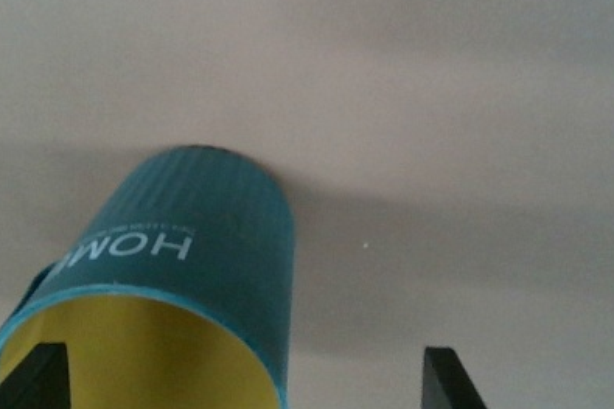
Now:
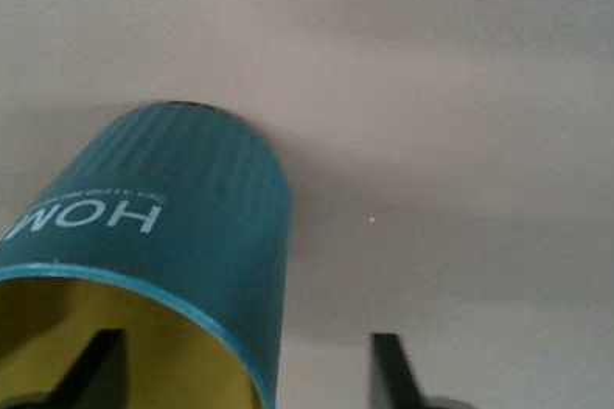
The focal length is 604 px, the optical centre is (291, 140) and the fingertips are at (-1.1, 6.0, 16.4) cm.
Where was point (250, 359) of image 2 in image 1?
[267, 358]
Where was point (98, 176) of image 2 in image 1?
[138, 213]
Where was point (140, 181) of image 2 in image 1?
[173, 216]
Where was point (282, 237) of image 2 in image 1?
[289, 260]
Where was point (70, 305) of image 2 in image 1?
[129, 318]
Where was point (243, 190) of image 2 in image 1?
[256, 223]
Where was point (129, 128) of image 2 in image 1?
[159, 171]
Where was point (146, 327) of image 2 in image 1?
[184, 335]
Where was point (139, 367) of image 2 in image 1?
[175, 370]
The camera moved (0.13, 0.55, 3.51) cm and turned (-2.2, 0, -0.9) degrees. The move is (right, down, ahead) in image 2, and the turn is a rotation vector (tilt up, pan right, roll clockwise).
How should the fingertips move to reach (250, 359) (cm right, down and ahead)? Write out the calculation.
In image 1: (267, 358)
Lens distortion: small
With the camera's turn undone = (267, 358) rotated by (2.2, 0, 0.9) degrees = (264, 332)
Disparity in y = 332 − 359 = -27 px
Pixels from centre = 332 − 140 = 192 px
Depth = (focal length × move down − pixels from centre × move ahead) ÷ disparity = (604 × 0.55 − 192 × 3.51) ÷ (-27) = (332.2 − 673.92) ÷ (-27) = -341.72 ÷ (-27) = 12.7 cm
Right of the camera = (x − centre x) × depth ÷ focal length = (250 − 291) × 12.7 ÷ 604 = -0.9 cm
Down from the camera = (y − centre y) × depth ÷ focal length = (359 − 140) × 12.7 ÷ 604 = 4.6 cm
From the fingertips = (right, down, depth) − fingertips = (-0.9, 4.6, 12.7) − (-1.1, 6.0, 16.4) = (0.2, -1.4, -3.7) cm
Would the fingertips close on that exact spot? maybe
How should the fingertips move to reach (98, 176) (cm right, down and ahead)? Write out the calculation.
In image 1: (138, 213)
Lens distortion: small
With the camera's turn undone = (138, 213) rotated by (2.2, 0, 0.9) degrees = (138, 187)
Disparity in x = 138 − 98 = 40 px
Pixels from centre = 138 − 291 = -153 px
Depth = (focal length × move right − pixels from centre × move ahead) ÷ disparity = (604 × 0.13 − (-153) × 3.51) ÷ 40 = (78.52 − (-537.03)) ÷ 40 = 615.55 ÷ 40 = 15.4 cm
Right of the camera = (x − centre x) × depth ÷ focal length = (98 − 291) × 15.4 ÷ 604 = -4.9 cm
Down from the camera = (y − centre y) × depth ÷ focal length = (176 − 140) × 15.4 ÷ 604 = 0.9 cm
From the fingertips = (right, down, depth) − fingertips = (-4.9, 0.9, 15.4) − (-1.1, 6.0, 16.4) = (-3.8, -5.1, -1.0) cm
Would the fingertips close on that exact spot? no
